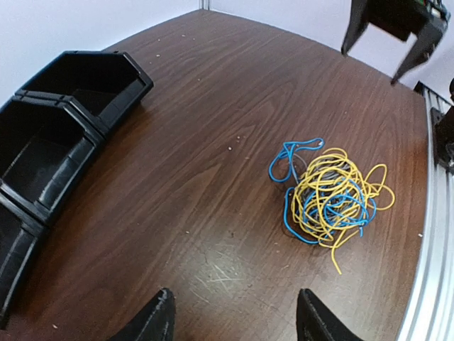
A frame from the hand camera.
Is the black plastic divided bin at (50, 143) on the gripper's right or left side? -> left
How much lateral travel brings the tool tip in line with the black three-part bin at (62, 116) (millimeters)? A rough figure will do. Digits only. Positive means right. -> -203
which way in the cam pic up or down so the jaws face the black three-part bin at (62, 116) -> up
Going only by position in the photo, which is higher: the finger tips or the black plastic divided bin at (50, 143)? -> the black plastic divided bin at (50, 143)
